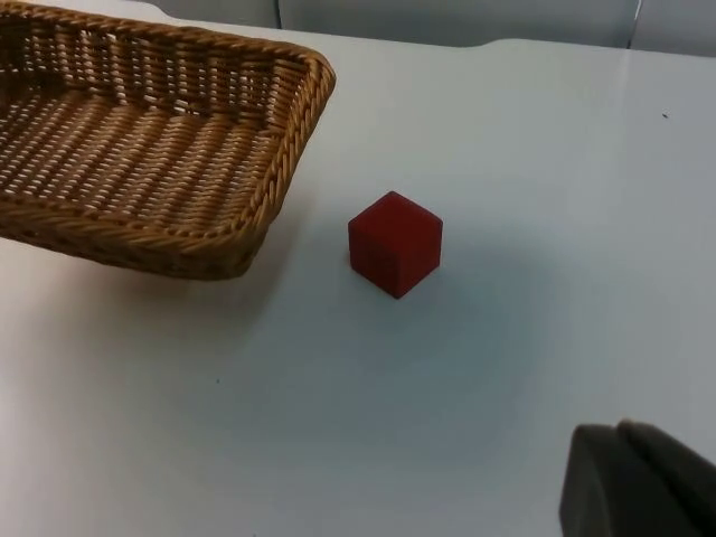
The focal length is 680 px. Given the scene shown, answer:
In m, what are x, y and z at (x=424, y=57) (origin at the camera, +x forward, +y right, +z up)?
(0.740, 0.073, 0.249)

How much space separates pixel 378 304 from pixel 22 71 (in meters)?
0.351

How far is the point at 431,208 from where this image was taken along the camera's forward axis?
1.886 feet

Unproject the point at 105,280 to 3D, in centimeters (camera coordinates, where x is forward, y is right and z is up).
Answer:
(53.1, -19.4, 0.6)

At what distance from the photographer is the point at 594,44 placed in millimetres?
768

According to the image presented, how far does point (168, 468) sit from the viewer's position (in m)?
0.422

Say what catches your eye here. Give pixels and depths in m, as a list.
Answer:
- cube (394, 242): 0.479 m

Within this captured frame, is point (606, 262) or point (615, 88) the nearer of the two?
point (606, 262)

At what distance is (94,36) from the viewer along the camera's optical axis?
0.530 m

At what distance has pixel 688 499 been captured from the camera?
95mm

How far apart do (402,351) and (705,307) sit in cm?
22.1

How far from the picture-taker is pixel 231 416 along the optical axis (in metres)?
0.445

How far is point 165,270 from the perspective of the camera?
0.395 m

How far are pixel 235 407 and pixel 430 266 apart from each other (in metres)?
0.179

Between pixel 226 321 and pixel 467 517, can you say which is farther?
pixel 226 321

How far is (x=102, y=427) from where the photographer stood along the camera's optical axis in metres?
0.443

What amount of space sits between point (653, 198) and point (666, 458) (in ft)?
1.712

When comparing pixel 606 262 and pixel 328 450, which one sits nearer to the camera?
pixel 328 450
